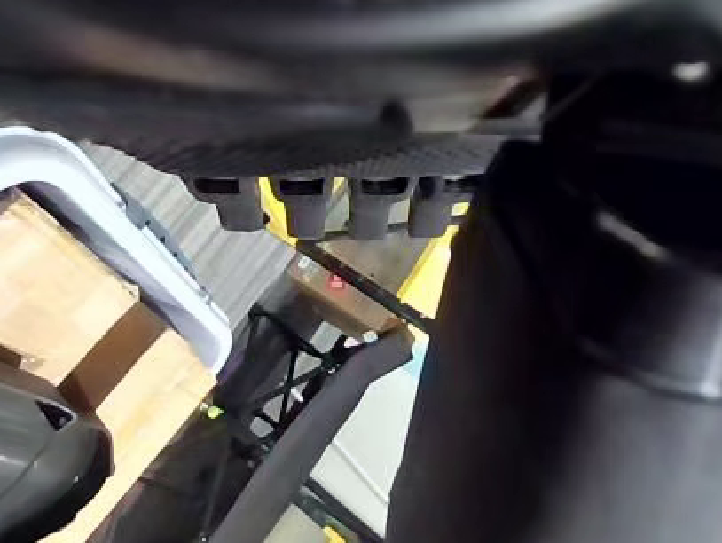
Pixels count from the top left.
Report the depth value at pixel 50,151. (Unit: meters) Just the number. 0.329
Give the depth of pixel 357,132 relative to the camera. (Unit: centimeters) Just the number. 6.0
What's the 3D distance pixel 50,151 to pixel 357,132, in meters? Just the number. 0.335
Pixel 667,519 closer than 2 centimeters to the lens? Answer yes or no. No
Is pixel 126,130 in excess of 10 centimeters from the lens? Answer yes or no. No
